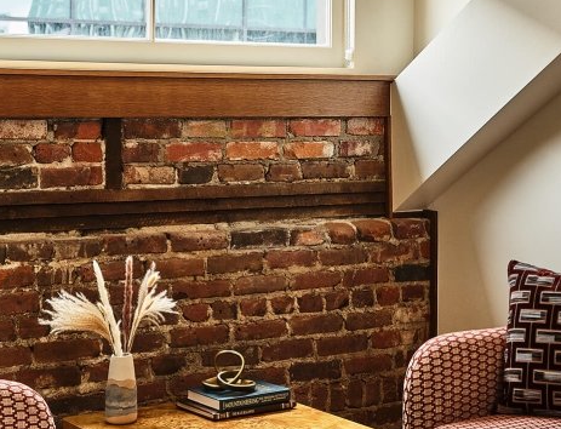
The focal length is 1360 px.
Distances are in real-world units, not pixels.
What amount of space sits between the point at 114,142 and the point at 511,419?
1.46 meters

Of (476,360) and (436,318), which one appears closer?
(476,360)

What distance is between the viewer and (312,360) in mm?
4586

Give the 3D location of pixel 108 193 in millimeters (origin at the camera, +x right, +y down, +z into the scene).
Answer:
(-519, -62, 4180)

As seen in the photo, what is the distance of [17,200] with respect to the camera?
4.02 metres

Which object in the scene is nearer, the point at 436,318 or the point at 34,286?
the point at 34,286

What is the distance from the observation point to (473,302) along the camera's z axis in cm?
471

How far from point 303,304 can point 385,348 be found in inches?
14.8

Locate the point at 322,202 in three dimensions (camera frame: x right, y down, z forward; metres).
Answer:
(0.14, -0.04, 4.60)

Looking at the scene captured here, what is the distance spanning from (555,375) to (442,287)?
3.54 feet

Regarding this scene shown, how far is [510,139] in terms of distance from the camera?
14.8ft

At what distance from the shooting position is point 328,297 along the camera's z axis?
4.60 metres

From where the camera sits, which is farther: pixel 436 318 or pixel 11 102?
pixel 436 318

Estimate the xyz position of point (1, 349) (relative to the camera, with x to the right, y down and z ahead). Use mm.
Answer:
(-811, 396, 4020)

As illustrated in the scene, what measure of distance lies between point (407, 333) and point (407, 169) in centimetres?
59

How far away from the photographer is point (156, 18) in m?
4.41

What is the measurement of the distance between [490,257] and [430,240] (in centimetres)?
27

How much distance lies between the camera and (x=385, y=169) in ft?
15.5

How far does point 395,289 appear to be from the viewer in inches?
187

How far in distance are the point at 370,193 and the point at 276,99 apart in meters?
0.50

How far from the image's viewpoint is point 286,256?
4518mm
